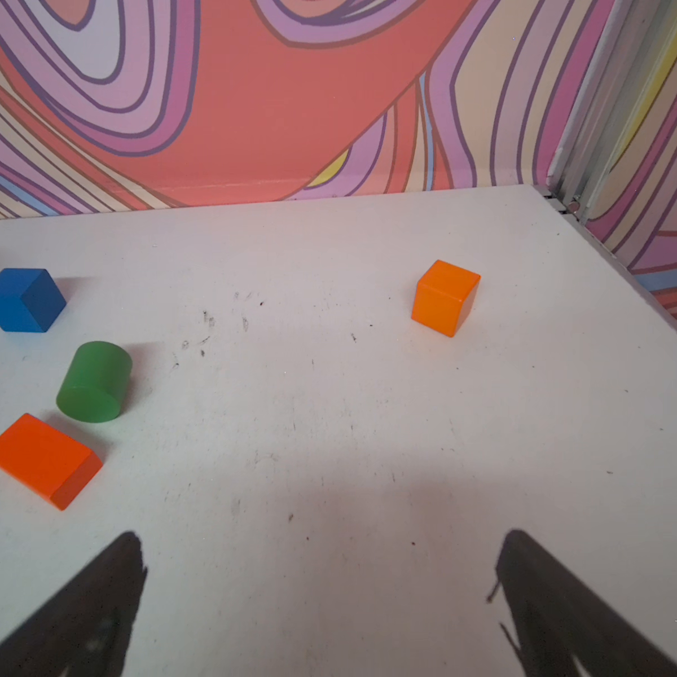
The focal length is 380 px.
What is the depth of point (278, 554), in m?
0.164
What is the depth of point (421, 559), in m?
0.161
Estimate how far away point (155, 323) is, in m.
0.264
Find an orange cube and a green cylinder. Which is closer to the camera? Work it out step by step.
Orange cube: pixel (444, 297), depth ≈ 23.2 cm
Green cylinder: pixel (95, 381), depth ≈ 19.5 cm
Compare the depths: 19.5 < 23.2
Closer: green cylinder
